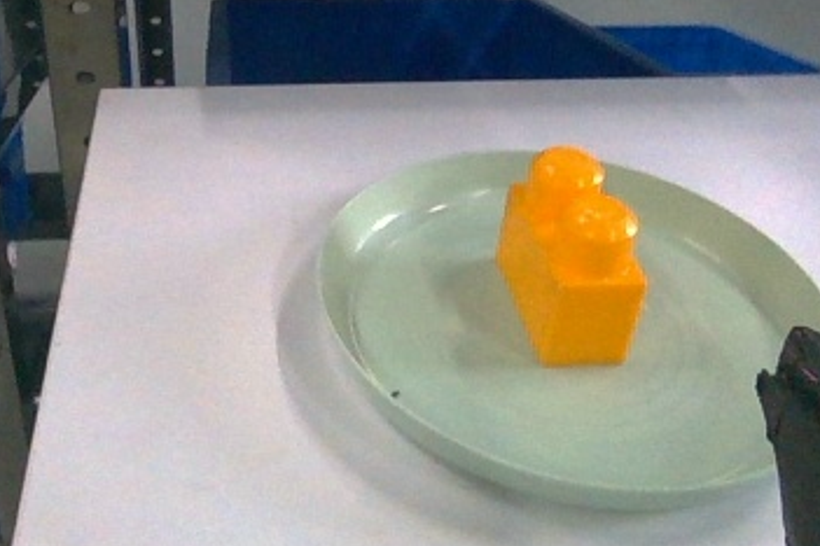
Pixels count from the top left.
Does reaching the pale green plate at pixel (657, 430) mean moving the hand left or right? Right.
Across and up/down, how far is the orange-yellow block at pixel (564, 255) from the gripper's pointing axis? 8.3 centimetres to the right / 11.4 centimetres down.
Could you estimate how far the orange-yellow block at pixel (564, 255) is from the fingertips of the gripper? 22.8 centimetres.
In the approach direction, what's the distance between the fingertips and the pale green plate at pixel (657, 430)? 14.2 centimetres.
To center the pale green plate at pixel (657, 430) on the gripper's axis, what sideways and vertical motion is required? 11.0 centimetres to the right / 15.7 centimetres down.
